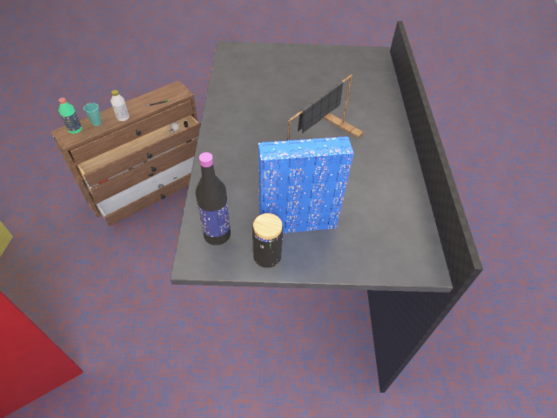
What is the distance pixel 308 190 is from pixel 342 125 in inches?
19.62

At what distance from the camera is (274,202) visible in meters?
1.084

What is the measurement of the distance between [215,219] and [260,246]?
0.448 ft

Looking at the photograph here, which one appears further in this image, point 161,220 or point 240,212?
point 161,220

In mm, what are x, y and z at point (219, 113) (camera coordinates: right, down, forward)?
(-210, -341, 1514)

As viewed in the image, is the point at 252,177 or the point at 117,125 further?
the point at 117,125

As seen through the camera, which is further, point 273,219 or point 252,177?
point 252,177

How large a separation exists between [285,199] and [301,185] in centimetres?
6.5

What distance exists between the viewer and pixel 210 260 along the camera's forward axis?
1.135 m

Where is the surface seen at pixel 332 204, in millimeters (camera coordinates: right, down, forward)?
(144, -13, 1122)

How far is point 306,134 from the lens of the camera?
145.8 centimetres

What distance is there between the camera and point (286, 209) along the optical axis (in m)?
1.114

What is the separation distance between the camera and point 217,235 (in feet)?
3.709

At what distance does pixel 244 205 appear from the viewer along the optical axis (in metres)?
1.257

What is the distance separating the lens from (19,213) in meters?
2.375

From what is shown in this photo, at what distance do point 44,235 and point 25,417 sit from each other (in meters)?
0.929

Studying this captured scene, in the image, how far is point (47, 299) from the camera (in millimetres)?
2061
